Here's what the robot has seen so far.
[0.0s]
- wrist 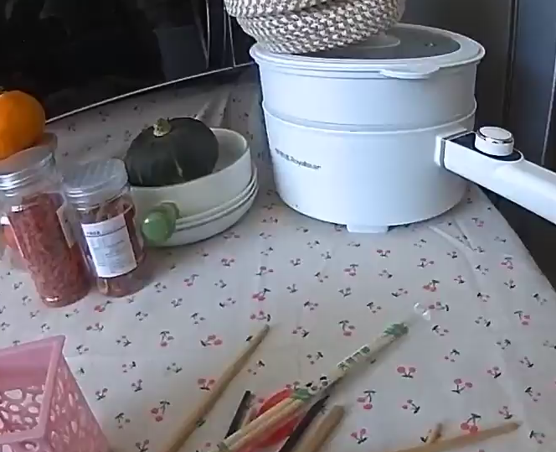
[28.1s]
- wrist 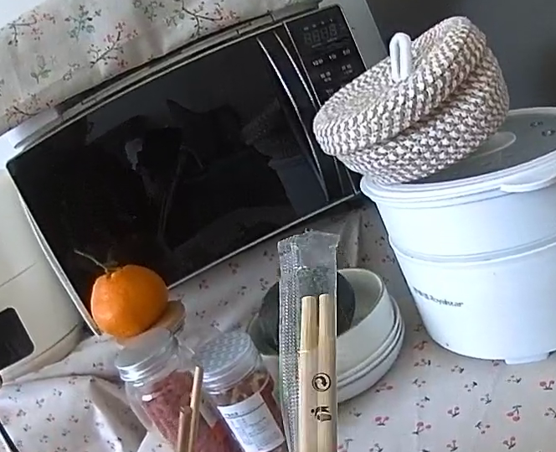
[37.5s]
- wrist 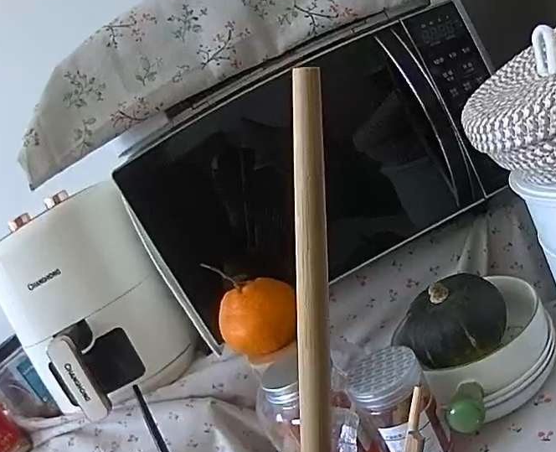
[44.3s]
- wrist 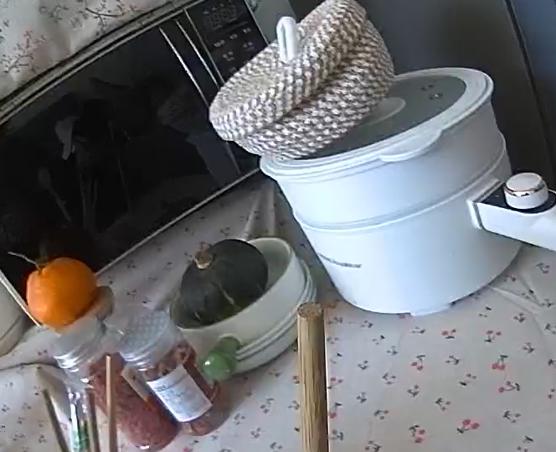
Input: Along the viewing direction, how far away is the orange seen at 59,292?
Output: It's about 51.9 cm away.
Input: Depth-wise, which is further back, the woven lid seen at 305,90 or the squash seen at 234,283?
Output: The squash, it's more distant.
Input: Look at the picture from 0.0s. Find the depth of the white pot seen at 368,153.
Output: 46.5 cm or so.
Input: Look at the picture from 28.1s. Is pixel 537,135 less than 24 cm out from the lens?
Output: No.
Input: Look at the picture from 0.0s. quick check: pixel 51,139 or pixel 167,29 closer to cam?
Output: Pixel 51,139 is nearer the lens.
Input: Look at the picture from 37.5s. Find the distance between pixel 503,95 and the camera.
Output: Looks like 38.7 cm.
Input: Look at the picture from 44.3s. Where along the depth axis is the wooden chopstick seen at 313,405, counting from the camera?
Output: Roughly 12.2 cm from the viewpoint.
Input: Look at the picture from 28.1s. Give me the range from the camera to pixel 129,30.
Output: The depth is 54.2 cm.
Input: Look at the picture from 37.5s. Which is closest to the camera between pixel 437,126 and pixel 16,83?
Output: It looks like pixel 437,126 is nearer.
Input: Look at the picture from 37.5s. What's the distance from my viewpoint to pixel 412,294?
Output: Its depth is about 64.1 cm.
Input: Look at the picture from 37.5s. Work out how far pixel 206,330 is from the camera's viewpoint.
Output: It's about 59.1 cm away.
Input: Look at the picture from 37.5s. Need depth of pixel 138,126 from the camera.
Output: Estimated at 54.1 cm.
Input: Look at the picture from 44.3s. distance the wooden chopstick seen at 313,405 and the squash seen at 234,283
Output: I get 40.3 cm.
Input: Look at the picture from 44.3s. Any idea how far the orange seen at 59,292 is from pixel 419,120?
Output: It's about 39.7 cm.
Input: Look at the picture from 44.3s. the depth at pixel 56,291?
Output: It's 51.8 cm away.
